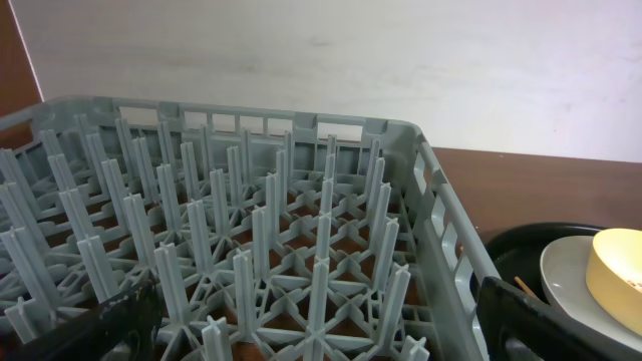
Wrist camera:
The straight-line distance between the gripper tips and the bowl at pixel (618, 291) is 32.3 cm.
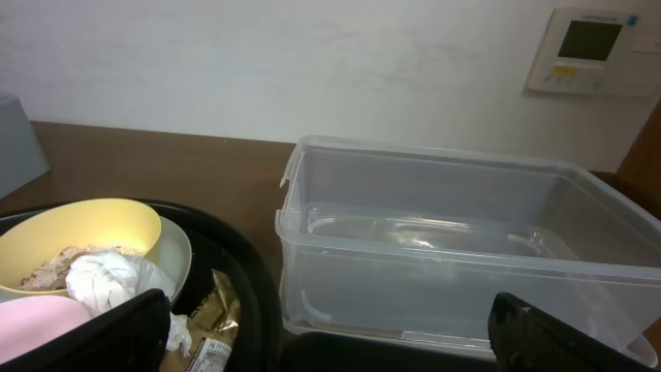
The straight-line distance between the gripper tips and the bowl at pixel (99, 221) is 31.5 cm.
